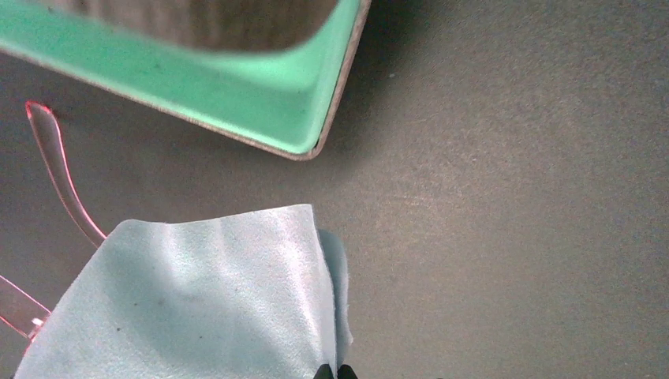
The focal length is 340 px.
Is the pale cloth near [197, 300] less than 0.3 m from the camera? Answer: yes
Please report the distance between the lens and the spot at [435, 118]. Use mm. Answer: 107 mm
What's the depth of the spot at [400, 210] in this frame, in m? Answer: 0.133 m
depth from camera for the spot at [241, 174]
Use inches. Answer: 5.5 in
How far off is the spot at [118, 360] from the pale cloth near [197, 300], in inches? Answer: 1.3 in
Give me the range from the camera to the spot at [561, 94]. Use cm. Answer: 9.4 cm
